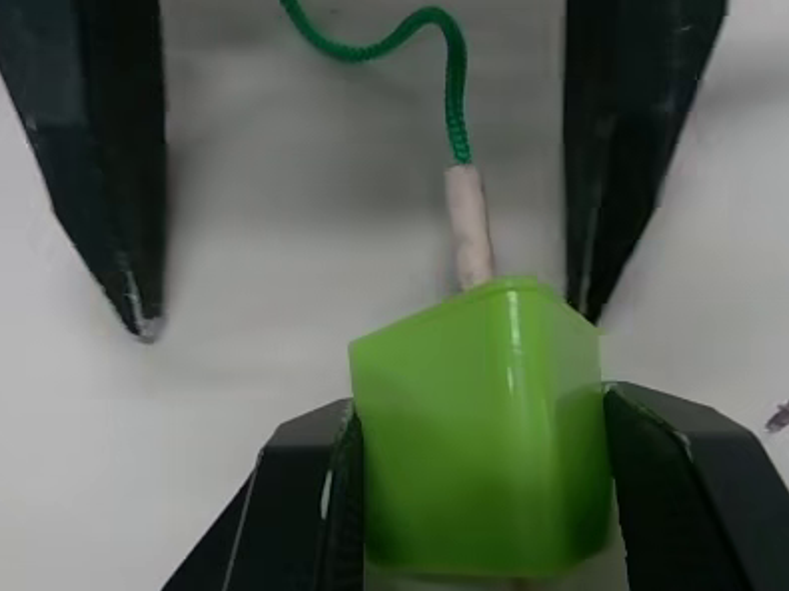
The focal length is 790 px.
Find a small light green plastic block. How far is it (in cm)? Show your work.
Location: (478, 392)
Opposite edges: (469, 291), (493, 576)
Apparent size = √((493 − 469)² + (576 − 291)²) = 286 px
Real size ≈ 3.0 cm
Depth = focal length × real size ÷ apparent size = 790 × 3.0 ÷ 286 = 8.3 cm
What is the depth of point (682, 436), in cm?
7.7
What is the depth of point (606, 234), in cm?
10.2
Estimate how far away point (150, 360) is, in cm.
10.9
